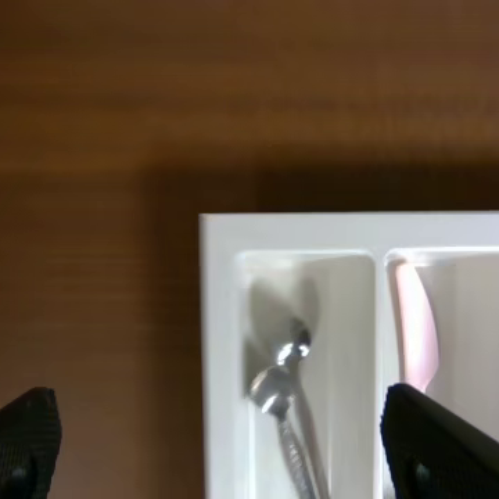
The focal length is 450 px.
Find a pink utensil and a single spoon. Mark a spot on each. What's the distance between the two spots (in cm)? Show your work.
Pink utensil: pixel (416, 333), depth: about 28.6 cm
Single spoon: pixel (280, 390), depth: about 28.7 cm
Offset across the image: about 9.4 cm
Depth offset = 28.7 - 28.6 = 0.1 cm
Straight-line distance = sqrt(offset across the image^2 + depth offset^2) = sqrt(9.4^2 + 0.1^2) = 9.4 cm
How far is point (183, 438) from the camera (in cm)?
29.0
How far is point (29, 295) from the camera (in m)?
0.285
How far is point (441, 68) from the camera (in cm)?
28.7
